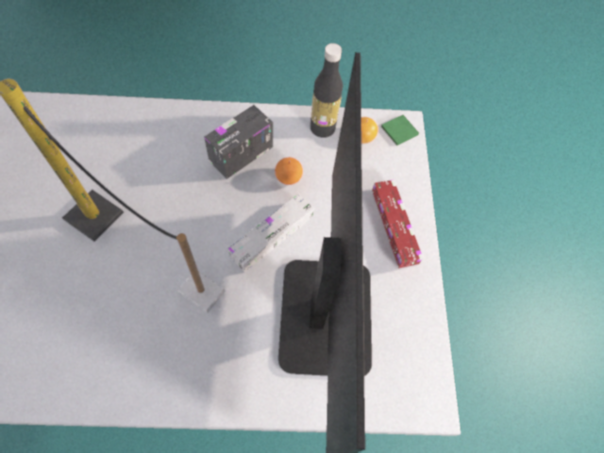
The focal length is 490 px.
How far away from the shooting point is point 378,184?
3.391ft

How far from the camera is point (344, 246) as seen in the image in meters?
0.654

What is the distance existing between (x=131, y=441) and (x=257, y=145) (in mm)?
968

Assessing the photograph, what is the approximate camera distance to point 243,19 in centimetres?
226.8

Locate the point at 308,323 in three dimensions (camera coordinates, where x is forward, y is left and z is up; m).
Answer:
(0.912, -0.011, -0.179)

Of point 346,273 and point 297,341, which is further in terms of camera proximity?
point 297,341

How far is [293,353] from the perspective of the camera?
885 mm

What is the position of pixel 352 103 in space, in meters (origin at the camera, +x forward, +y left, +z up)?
(0.675, -0.069, 0.169)

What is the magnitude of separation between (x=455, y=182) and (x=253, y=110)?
111.6 centimetres

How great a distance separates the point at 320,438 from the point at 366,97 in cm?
134.7

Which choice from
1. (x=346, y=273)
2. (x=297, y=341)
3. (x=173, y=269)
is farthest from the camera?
(x=173, y=269)

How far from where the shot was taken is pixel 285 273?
3.136 ft

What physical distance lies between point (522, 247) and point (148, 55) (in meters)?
1.713

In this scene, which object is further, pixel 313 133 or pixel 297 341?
pixel 313 133

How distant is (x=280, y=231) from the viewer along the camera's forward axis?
3.172ft

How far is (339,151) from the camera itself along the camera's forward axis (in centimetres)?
83.1

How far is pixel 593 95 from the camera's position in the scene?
2157 mm
